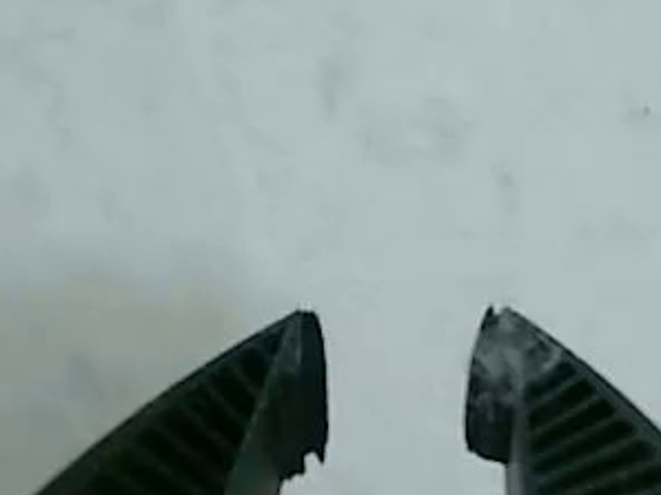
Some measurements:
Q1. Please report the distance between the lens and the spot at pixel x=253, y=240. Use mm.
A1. 176 mm

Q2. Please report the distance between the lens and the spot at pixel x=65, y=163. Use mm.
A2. 172 mm

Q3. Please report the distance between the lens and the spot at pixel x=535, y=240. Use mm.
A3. 193 mm

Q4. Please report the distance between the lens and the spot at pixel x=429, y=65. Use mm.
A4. 194 mm

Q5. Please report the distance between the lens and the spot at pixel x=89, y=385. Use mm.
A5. 165 mm

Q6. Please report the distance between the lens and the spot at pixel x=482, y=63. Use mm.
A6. 197 mm

